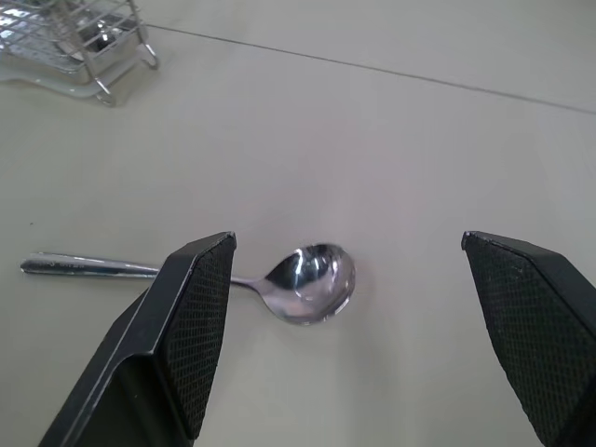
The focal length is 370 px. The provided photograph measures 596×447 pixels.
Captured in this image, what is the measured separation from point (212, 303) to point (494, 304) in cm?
6.5

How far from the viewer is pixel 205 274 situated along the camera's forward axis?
3.01 inches

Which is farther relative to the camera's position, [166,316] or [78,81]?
[78,81]

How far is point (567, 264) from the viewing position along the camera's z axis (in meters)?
0.07

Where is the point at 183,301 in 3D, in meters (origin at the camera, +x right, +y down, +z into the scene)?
(-0.020, 0.014, 0.065)

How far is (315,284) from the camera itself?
7.04 inches

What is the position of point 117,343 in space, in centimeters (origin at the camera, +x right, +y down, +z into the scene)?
(-2.8, 1.9, 5.7)

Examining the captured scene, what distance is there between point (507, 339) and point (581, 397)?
2.1 centimetres

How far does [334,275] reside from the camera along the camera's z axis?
0.592ft

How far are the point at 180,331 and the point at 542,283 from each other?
0.07 m

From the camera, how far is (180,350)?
6.3 cm

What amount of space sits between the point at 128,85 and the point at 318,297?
232 millimetres

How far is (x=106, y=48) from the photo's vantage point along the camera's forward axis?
0.849ft

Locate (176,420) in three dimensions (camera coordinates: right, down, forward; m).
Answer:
(-0.021, 0.035, 0.064)

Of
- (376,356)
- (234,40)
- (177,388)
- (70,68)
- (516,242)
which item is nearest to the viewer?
(177,388)

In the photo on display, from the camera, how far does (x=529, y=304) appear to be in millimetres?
72

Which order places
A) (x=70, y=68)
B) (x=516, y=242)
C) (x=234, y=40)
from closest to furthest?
(x=516, y=242) → (x=70, y=68) → (x=234, y=40)

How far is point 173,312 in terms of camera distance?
0.06 meters

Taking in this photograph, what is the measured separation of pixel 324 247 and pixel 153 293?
13.0 centimetres

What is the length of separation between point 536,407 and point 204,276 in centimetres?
6.9

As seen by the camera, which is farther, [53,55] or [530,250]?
[53,55]

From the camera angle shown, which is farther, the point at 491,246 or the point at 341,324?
the point at 341,324

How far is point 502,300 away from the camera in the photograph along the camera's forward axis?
0.269ft
